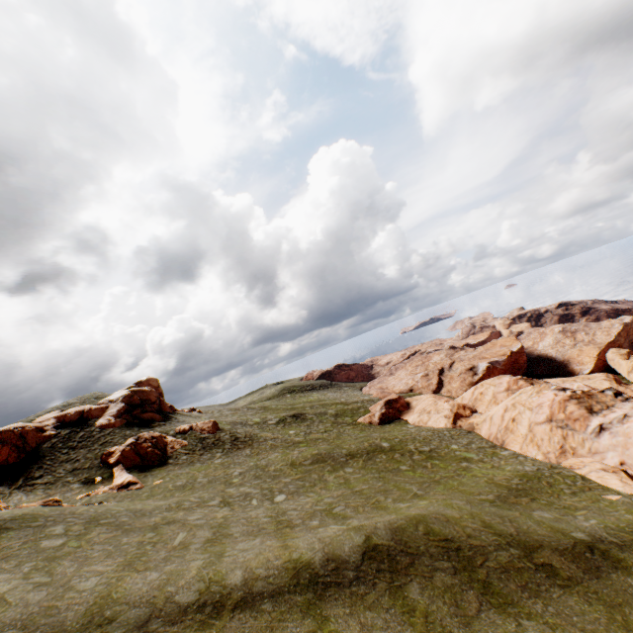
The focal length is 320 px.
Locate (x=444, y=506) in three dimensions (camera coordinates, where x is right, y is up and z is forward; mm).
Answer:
(7234, -10753, 17875)

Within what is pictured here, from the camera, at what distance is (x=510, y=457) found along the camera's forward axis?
29.3 meters

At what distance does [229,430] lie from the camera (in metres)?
41.7

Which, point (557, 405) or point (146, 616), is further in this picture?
point (557, 405)

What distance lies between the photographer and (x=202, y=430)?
132ft

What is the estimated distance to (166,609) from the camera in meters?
10.2

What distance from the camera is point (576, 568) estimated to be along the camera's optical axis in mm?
12891

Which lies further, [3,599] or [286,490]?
[286,490]

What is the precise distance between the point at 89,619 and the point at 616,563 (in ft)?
65.2

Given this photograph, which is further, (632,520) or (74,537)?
(632,520)

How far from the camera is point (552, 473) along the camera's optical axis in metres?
24.9

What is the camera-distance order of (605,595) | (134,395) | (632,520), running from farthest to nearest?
(134,395)
(632,520)
(605,595)

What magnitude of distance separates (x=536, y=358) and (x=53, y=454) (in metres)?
94.8

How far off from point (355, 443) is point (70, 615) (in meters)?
29.2

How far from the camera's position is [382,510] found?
1897 centimetres

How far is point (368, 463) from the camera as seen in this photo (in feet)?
101

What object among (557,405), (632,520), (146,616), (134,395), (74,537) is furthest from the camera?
(134,395)

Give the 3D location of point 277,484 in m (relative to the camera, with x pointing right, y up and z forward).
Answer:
(-3.34, -14.33, 27.06)

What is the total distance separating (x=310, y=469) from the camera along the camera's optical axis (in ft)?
99.5

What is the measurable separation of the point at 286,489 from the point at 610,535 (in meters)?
20.1

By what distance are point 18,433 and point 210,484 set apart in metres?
23.7

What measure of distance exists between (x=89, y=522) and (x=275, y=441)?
24.4 m

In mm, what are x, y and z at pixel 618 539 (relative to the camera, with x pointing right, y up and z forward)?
(14358, -10598, 15039)
